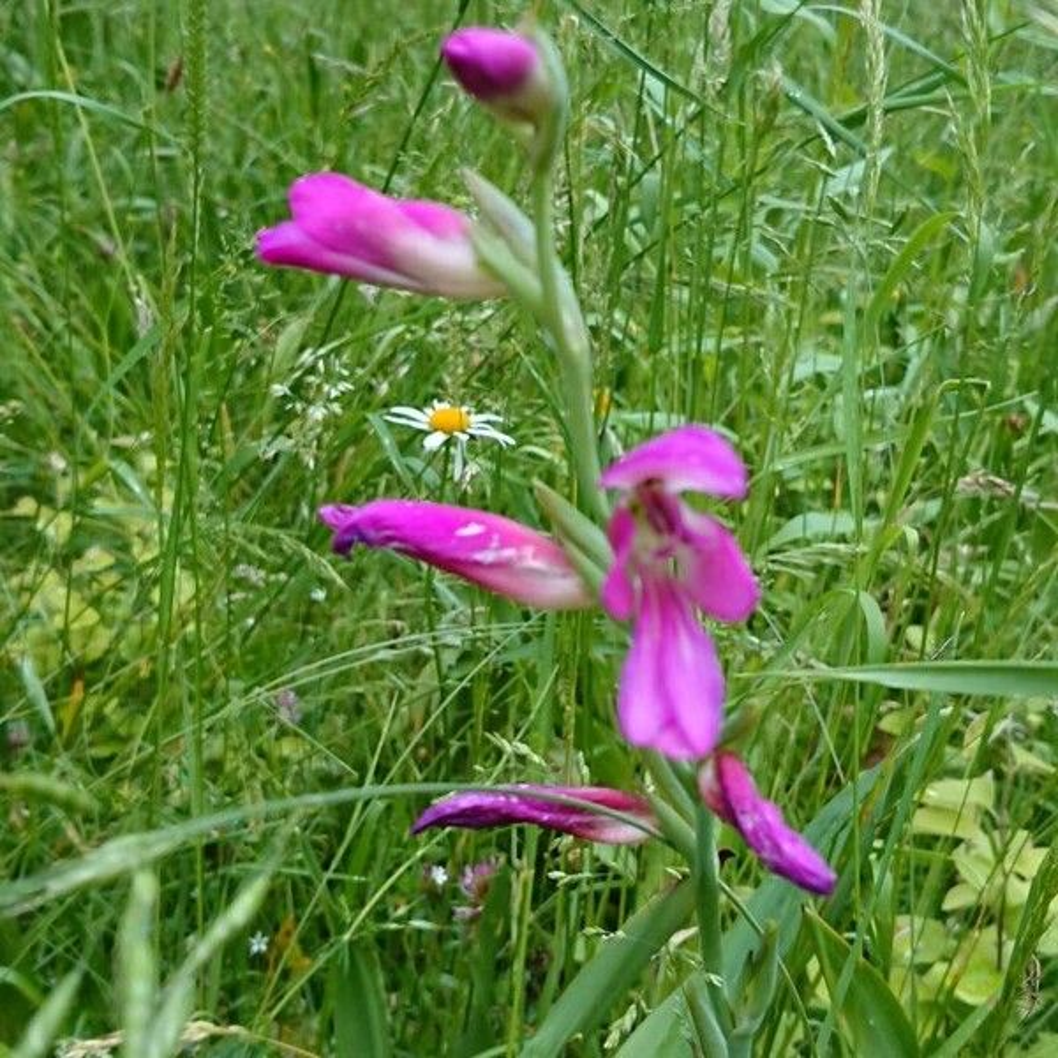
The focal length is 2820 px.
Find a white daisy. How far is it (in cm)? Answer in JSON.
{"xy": [448, 427], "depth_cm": 63.9}
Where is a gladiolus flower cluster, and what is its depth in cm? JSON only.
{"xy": [526, 558], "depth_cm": 42.9}
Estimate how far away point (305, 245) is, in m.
0.425
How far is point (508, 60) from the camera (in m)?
0.404
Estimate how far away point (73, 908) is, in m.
0.566
